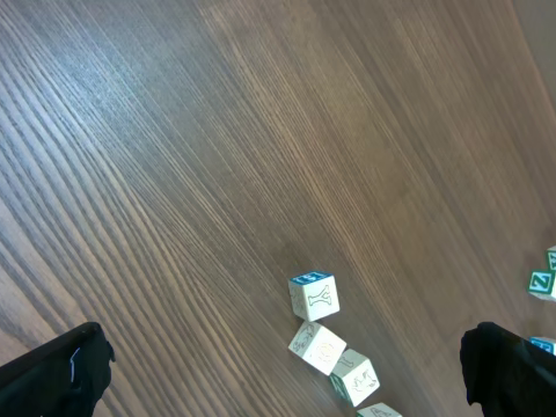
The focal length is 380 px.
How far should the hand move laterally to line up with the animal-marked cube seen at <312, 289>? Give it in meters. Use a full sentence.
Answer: The left-right offset of the animal-marked cube seen at <312, 289> with respect to the end effector is 0.017 meters right.
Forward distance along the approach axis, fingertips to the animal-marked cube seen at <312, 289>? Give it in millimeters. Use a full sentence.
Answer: To be level with the animal-marked cube seen at <312, 289>, the gripper must still advance 168 millimeters.
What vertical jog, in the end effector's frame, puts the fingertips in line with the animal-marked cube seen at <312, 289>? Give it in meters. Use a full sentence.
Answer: The gripper's vertical error to the animal-marked cube seen at <312, 289>, expressed in its own frame, is 0.115 meters down.
